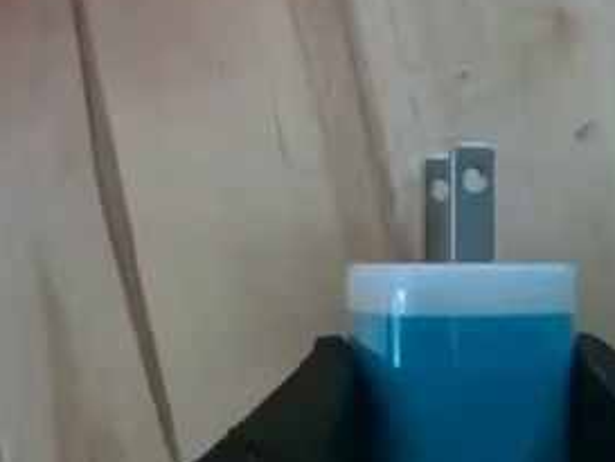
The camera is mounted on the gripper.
Which is at a greater distance from the camera, the point at (519,231) or the teal plug adapter at (460,424)?

point at (519,231)

Which is at a greater distance from the camera, the point at (512,3) or the point at (566,294)?

point at (512,3)

Camera-to-point at (548,143) range (centimeters)? Just the number.

11.8

From the viewpoint of this shot, is the point at (318,64) under 6 cm away? (Y/N)

N

